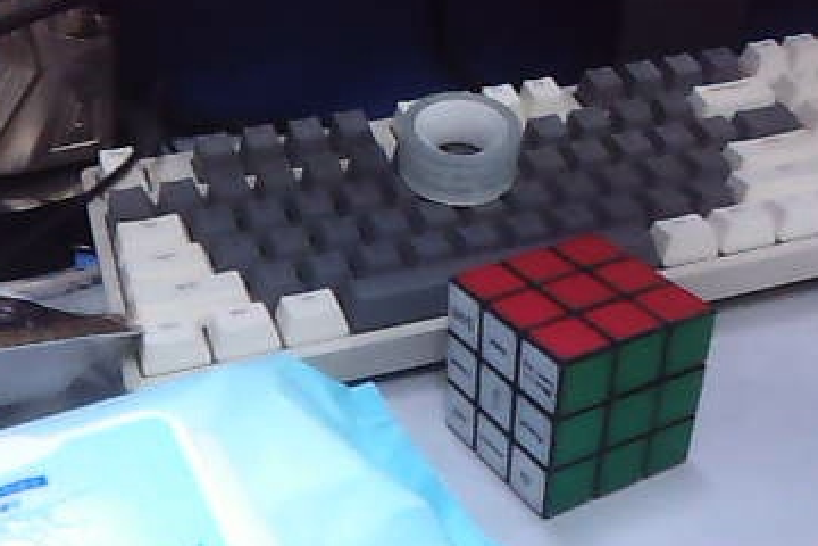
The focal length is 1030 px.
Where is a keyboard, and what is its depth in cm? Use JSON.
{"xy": [766, 164], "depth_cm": 40.8}
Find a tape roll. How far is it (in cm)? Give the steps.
Location: (457, 137)
Opposite edges: (398, 141), (516, 156)
Size in the image = √((516 − 398)² + (156 − 141)²) = 119 px
True size ≈ 4.6 cm
Distance from the camera = focal length × true size / size in the image = 1030 × 4.6 / 119 = 39.8 cm
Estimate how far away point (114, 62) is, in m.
0.443
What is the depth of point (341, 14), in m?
0.531
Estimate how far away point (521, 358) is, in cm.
29.2
